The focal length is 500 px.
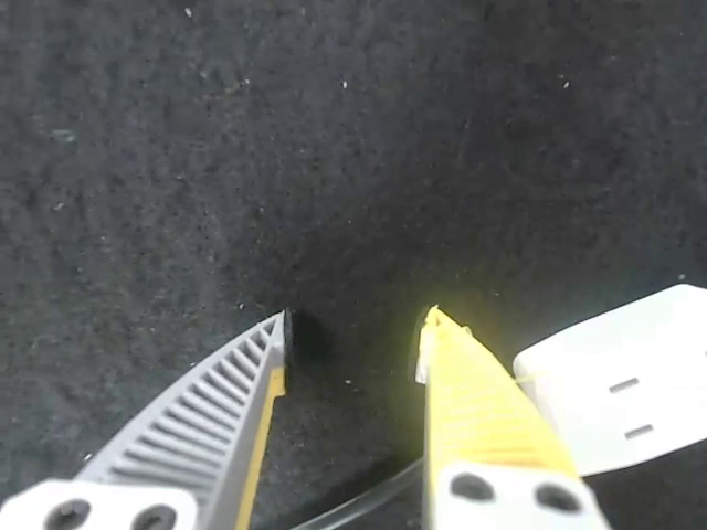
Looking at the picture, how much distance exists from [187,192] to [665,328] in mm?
114

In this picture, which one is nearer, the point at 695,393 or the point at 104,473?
the point at 104,473

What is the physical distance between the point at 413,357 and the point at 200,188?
0.06 m

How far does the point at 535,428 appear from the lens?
8.3cm

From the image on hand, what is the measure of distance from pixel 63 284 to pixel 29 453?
0.137ft

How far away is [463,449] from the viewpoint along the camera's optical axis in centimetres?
7.8

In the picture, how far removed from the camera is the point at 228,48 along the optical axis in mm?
109

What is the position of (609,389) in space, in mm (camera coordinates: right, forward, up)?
(60, 113, -30)

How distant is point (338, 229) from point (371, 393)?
0.135 feet

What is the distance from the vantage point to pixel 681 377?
111mm

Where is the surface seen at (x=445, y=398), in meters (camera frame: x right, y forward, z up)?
(0.019, 0.089, -0.025)

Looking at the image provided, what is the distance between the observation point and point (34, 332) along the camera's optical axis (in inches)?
4.51

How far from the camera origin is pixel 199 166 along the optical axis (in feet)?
0.37

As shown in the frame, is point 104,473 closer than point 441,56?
Yes

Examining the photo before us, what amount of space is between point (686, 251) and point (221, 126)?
115 millimetres

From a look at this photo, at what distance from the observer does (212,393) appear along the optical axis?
0.10 meters

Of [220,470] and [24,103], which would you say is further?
[24,103]

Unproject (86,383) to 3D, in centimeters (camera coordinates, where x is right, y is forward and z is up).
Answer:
(-5.9, 11.7, -2.9)

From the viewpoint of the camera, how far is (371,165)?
0.12 metres

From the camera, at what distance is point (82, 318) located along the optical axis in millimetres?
115
